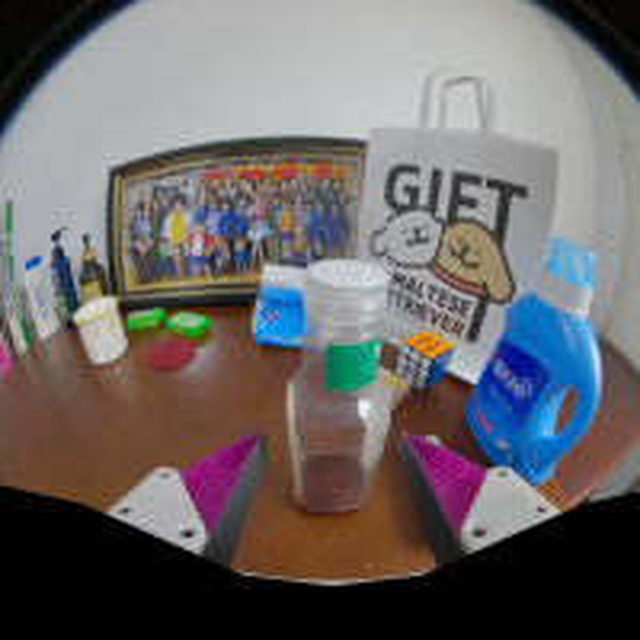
Question: In terms of depth, which comes first from the camera: the spot at pixel (510, 155) or the spot at pixel (292, 257)?
1) the spot at pixel (292, 257)
2) the spot at pixel (510, 155)
Answer: 2

Question: Calculate the distance from the spot at pixel (196, 276) to the spot at pixel (510, 155).
1) 19.1 cm
2) 101.1 cm
3) 58.0 cm
4) 33.3 cm
Answer: 3

Question: what depth is the spot at pixel (504, 292) at
1) 51.0 cm
2) 28.2 cm
Answer: 2

Question: Is the distance from the camera to the spot at pixel (196, 276) greater than the distance to the spot at pixel (257, 334)?
1) No
2) Yes
Answer: 2

Question: If I'm looking through this camera, how far away is the spot at pixel (196, 139)?
1) 22.9 cm
2) 47.6 cm
Answer: 2

Question: How far back from the lens is the spot at pixel (494, 452)?
1) 12.9 cm
2) 22.9 cm
Answer: 2

Question: Estimate the real-world distance between the spot at pixel (292, 257) and the spot at pixel (196, 139).
1) 102.0 cm
2) 51.3 cm
3) 72.4 cm
4) 36.4 cm
Answer: 4

